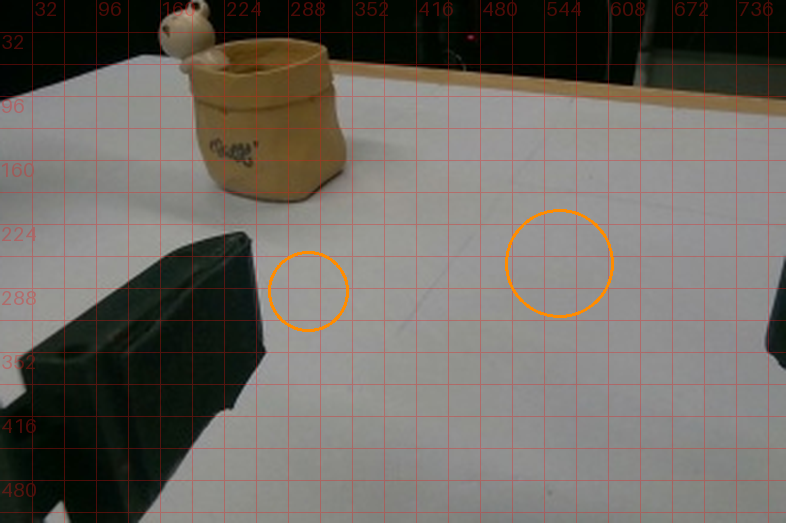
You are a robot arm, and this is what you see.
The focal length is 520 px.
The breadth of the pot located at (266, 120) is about 7.9cm.
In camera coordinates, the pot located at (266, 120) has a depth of 27.2cm.
